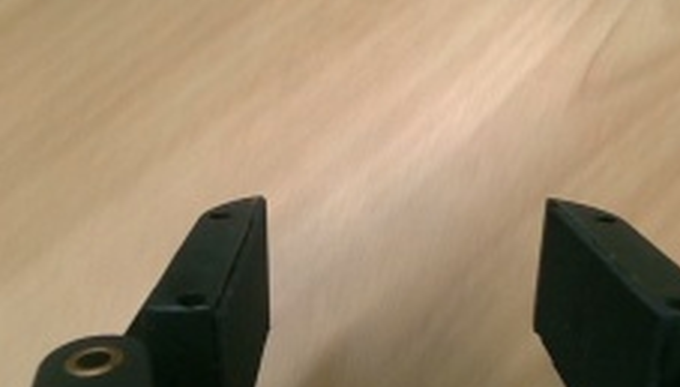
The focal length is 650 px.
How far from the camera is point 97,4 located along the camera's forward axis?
0.559ft

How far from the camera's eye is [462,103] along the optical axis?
0.15m

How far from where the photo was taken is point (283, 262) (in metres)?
0.13

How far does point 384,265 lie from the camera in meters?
0.13

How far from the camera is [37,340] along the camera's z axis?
0.13 metres

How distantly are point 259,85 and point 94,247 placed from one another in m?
0.05

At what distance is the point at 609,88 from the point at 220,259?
10.3cm

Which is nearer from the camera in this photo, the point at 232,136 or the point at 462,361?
the point at 462,361

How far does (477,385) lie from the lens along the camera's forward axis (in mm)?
117

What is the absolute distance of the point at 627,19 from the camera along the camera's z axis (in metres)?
0.15

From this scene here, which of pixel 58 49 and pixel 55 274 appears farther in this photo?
pixel 58 49

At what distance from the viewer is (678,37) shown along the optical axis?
0.15m

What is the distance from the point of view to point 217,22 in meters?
0.16

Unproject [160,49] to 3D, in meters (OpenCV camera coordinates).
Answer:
(-0.044, -0.035, 0.161)

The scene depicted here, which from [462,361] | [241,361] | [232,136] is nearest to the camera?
[241,361]

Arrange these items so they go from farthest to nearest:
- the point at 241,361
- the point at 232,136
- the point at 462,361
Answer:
the point at 232,136 > the point at 462,361 > the point at 241,361

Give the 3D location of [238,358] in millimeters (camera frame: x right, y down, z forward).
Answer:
(-13, 20, 80)

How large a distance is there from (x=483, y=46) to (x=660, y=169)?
1.89 inches

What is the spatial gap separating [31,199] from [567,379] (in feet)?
0.38

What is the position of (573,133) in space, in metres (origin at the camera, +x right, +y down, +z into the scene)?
(0.050, -0.013, 0.140)

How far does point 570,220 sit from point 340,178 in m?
0.06
